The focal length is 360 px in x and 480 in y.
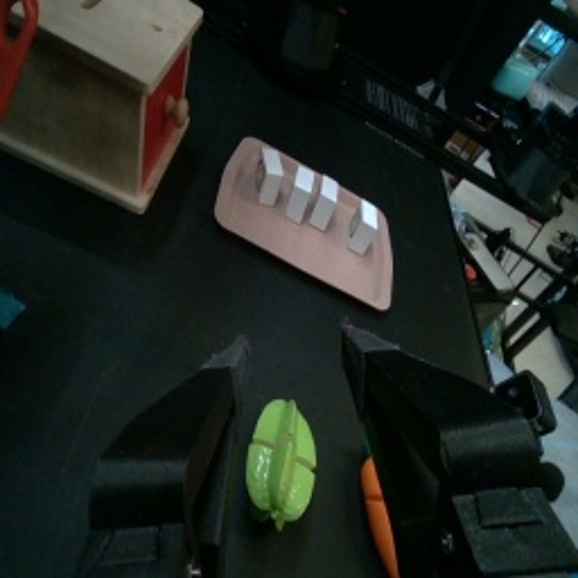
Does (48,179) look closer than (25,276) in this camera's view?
No

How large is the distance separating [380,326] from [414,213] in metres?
0.239

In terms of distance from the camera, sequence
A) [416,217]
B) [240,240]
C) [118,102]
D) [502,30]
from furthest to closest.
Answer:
1. [502,30]
2. [416,217]
3. [240,240]
4. [118,102]

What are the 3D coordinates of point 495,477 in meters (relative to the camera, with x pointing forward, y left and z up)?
(0.072, -0.042, -0.029)

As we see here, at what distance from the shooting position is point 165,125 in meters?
0.408

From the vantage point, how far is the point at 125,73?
0.989 feet

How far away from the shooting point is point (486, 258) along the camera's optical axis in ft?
3.916

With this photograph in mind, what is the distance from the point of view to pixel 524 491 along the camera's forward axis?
0.235 feet

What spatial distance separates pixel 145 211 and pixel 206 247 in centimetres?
7.2

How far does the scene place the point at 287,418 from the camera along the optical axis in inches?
10.82

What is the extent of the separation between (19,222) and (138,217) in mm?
105

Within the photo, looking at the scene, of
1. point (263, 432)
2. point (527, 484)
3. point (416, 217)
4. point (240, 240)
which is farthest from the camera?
point (416, 217)

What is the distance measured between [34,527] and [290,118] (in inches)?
20.88

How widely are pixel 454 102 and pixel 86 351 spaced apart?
4.116 ft

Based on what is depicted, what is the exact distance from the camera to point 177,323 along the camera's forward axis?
33.4cm

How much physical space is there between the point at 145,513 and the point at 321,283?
374mm

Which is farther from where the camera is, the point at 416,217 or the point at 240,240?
the point at 416,217

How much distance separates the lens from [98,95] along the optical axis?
31.9cm

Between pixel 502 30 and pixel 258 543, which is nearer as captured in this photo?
pixel 258 543

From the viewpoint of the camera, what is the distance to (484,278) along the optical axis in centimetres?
114.5

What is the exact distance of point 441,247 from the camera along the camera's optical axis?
584 millimetres

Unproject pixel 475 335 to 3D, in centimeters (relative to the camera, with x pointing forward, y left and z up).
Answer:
(50.2, -26.4, -4.7)

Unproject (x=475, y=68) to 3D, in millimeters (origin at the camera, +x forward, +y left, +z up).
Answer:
(1107, -585, 528)
